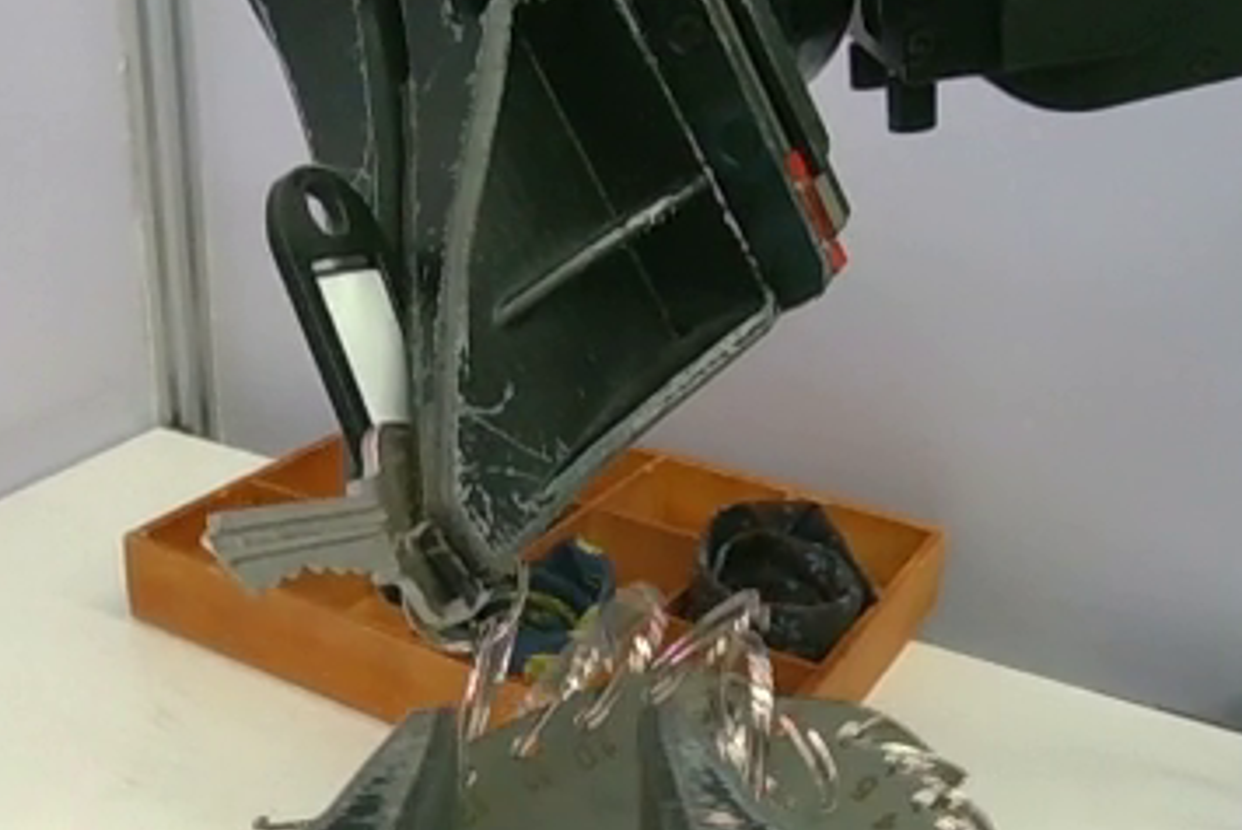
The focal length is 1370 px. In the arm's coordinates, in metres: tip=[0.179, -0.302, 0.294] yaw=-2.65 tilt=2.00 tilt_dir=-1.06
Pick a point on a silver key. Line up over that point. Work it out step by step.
Silver key: pixel (341, 534)
Going straight down, the gripper lands: below the picture
Error right in the picture ≈ -0.023 m
Error up in the picture ≈ 0.009 m
Picture right, in the arm's axes = (cos(yaw), sin(yaw)) = (cos(-2.65), sin(-2.65)) = (-0.882, -0.472)
Picture up, in the arm's axes = (-sin(yaw), cos(yaw)) = (0.472, -0.882)
Move = error right * picture right + error up * picture up = -0.023 * (-0.882, -0.472) + 0.009 * (0.472, -0.882) = (0.025, 0.003) m
New position = tip + move = (0.179, -0.302) + (0.025, 0.003) = (0.204, -0.299) m
Length of the move = sqrt(0.025^2 + 0.003^2) = 0.025 m
Already lined up (within 0.02 m)? 0.025 >= 0.02, so no
